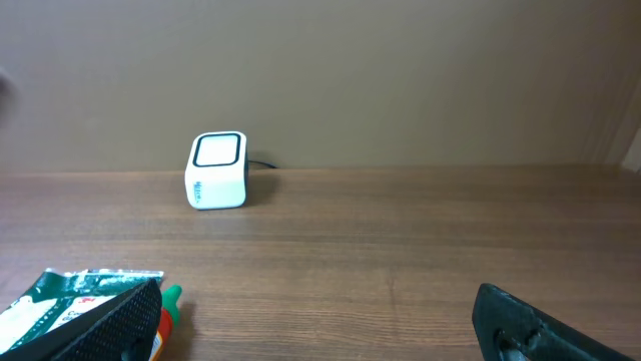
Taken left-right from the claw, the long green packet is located 11 in to the left.
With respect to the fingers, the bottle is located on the left.
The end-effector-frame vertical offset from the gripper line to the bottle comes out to 7 in down.
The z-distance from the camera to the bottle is 12 in.
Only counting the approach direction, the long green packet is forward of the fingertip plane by 7 in.
